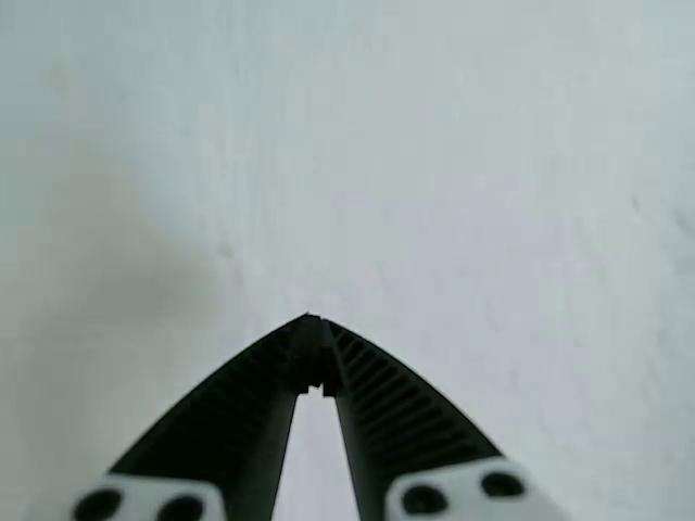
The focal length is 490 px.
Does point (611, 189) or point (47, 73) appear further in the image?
point (47, 73)

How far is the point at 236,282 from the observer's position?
0.252 meters

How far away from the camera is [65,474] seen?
0.253 metres

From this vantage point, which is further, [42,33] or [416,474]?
[42,33]

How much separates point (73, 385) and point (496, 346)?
217 millimetres

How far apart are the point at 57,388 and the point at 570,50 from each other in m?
0.313

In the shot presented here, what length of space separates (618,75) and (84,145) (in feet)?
0.921

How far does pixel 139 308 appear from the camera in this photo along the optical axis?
0.258m

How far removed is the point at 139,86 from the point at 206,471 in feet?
0.828

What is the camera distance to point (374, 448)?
0.287 ft

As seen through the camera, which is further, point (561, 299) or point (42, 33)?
point (42, 33)

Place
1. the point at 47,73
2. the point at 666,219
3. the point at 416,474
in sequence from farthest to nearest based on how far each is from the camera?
the point at 47,73 > the point at 666,219 > the point at 416,474

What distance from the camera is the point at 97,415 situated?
255mm

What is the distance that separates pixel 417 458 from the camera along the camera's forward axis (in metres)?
0.085

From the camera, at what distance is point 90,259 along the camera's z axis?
0.872 feet

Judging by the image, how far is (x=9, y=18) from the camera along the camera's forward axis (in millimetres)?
296

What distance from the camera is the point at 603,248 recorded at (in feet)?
0.741

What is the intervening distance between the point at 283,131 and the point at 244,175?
0.031 m

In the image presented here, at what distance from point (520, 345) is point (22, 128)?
297 mm

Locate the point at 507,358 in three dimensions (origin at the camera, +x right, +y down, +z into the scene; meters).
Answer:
(0.074, 0.045, 0.226)

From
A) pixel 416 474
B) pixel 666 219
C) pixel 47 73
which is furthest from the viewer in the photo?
pixel 47 73

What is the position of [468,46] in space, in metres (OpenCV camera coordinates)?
(0.062, -0.109, 0.249)

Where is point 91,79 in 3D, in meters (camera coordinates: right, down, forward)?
(-0.145, -0.104, 0.281)
